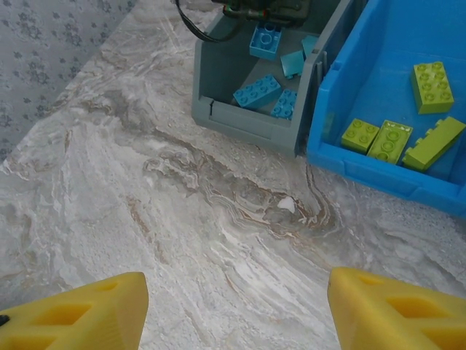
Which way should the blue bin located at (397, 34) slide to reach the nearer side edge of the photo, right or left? right
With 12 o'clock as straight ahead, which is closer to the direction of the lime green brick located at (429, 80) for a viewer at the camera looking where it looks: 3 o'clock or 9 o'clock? 3 o'clock
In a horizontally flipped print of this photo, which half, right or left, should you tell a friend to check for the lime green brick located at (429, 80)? left
